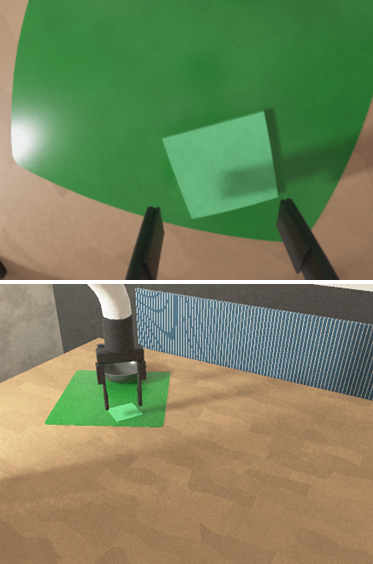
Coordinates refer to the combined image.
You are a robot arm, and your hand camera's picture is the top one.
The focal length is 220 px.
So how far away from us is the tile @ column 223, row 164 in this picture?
approx. 146 mm

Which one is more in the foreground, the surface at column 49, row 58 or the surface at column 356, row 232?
the surface at column 49, row 58

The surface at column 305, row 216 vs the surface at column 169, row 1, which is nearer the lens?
the surface at column 169, row 1

